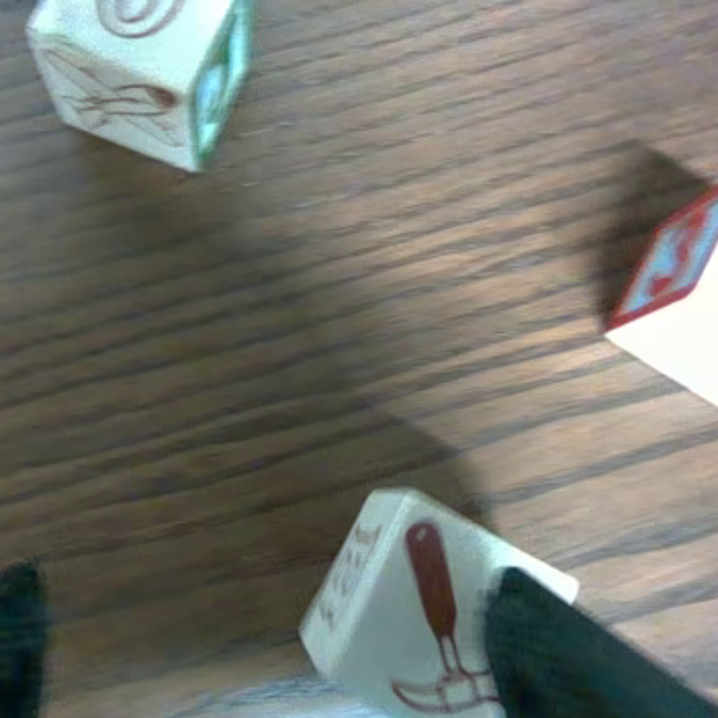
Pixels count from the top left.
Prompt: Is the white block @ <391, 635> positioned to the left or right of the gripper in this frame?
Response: Easy: right.

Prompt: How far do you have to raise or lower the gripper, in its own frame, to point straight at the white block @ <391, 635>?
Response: Nudge it 0.5 cm down.

